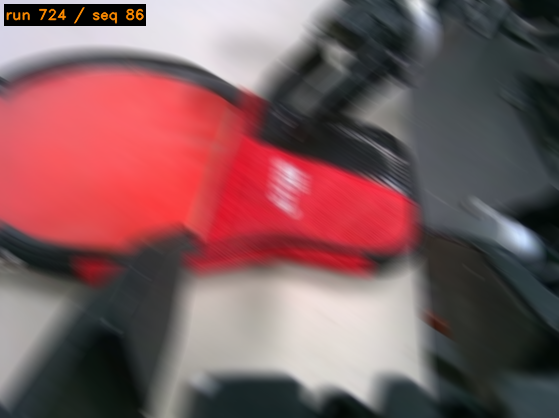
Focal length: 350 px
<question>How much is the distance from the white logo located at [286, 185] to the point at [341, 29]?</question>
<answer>Roughly 4.4 inches</answer>
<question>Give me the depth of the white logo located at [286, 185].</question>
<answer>Roughly 8.5 inches</answer>
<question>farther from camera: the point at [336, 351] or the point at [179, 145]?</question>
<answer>The point at [179, 145]</answer>
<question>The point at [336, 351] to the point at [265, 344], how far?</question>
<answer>Roughly 1.6 inches</answer>
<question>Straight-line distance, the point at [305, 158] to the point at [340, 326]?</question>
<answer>Roughly 4.3 inches</answer>
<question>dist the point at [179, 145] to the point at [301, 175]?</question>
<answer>Roughly 3.2 inches</answer>
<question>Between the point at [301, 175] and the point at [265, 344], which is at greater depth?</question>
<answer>The point at [301, 175]</answer>
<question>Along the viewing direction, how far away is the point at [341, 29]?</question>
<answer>Roughly 9.0 inches</answer>
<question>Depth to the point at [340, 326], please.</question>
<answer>Roughly 7.9 inches</answer>
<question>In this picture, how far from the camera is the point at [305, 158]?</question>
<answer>Roughly 9.2 inches</answer>
